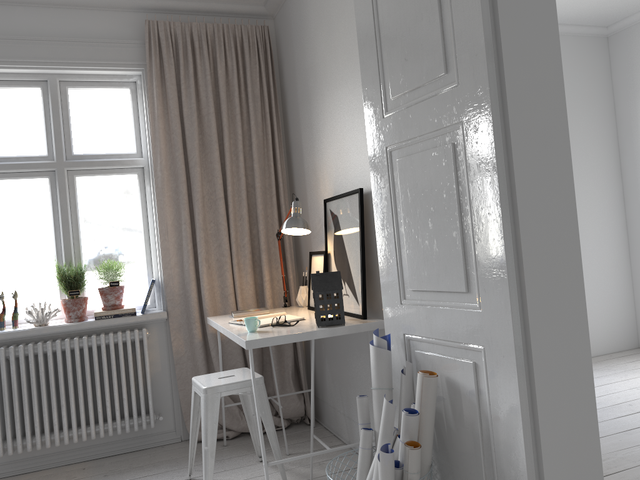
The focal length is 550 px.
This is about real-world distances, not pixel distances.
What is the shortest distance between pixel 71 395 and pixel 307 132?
2.06m

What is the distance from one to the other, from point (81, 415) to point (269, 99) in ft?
7.47

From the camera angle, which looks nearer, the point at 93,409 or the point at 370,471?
the point at 370,471

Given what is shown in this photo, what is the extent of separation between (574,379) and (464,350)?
336mm

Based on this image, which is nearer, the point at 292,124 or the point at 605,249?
the point at 292,124

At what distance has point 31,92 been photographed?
11.2 feet

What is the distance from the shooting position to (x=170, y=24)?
3512 millimetres

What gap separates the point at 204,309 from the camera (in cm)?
341

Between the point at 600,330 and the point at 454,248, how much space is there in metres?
3.52

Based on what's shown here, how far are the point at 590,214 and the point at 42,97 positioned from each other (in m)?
4.26

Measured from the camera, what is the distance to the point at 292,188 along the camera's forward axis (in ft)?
12.3

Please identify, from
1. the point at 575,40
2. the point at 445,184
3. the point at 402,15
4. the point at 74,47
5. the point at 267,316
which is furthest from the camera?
the point at 575,40

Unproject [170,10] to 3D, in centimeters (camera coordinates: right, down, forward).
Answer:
(-97, -147, 358)

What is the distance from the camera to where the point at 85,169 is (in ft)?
11.3

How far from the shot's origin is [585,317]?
173 cm

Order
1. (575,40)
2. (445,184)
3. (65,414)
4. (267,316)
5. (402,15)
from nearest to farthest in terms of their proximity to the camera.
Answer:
1. (445,184)
2. (402,15)
3. (267,316)
4. (65,414)
5. (575,40)

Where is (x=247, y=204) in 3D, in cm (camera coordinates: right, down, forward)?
(-47, -22, 364)

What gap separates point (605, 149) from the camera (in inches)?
189

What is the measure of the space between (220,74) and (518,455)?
2.84m

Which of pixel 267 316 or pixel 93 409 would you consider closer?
pixel 267 316

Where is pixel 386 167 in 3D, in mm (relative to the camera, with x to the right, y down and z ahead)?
(256, -271, 2136)

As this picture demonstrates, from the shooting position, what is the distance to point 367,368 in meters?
2.82

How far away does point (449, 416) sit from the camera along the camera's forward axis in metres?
1.92
